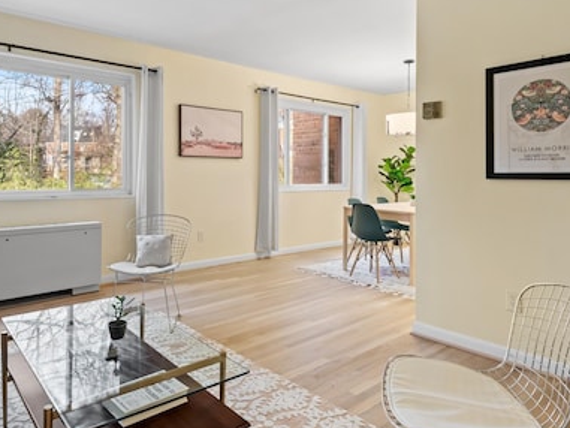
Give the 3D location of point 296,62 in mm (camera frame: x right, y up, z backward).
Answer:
(124, 1846, -5191)

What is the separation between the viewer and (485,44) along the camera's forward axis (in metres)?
2.78

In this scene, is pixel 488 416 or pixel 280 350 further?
pixel 280 350

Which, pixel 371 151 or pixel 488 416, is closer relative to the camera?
pixel 488 416

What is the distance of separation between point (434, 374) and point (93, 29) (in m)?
3.93

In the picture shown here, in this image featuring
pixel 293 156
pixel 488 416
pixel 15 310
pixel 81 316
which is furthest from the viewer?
pixel 293 156

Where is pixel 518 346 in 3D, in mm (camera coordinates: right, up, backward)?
(1349, -767, -2749)

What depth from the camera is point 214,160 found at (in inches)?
202

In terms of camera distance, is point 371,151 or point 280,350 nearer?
point 280,350

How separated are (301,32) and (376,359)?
2971mm

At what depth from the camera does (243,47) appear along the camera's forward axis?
4512mm

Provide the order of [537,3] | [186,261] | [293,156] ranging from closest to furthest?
[537,3]
[186,261]
[293,156]

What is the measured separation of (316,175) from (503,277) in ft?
13.4

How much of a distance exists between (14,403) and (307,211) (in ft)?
15.7

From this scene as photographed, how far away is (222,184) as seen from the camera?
5227mm

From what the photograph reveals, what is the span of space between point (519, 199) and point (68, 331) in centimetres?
260

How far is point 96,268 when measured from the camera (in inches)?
154

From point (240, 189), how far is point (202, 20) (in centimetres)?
225

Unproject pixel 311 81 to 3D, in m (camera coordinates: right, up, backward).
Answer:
(0.36, 1.92, -6.23)

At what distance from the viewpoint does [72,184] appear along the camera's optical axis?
402 cm

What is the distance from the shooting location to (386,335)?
3.17m

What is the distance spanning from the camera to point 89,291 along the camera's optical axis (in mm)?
3905

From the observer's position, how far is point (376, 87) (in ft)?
22.2
